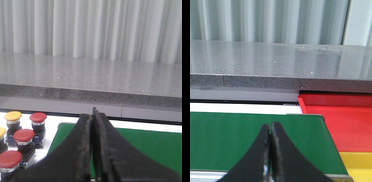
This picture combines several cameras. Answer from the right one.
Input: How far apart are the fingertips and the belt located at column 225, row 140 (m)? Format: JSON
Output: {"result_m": 0.211}
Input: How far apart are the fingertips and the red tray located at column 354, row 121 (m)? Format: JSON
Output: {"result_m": 0.436}
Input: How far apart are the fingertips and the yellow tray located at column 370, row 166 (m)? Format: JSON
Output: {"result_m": 0.308}
